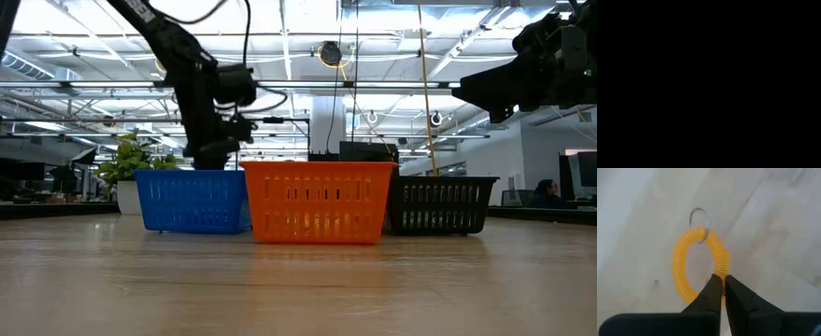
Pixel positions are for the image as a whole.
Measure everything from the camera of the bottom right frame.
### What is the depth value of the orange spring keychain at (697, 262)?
156 millimetres

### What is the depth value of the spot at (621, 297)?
171 millimetres

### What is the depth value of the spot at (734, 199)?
151 millimetres

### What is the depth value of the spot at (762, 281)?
154 millimetres

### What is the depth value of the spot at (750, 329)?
56 millimetres

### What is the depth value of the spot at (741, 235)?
153 millimetres

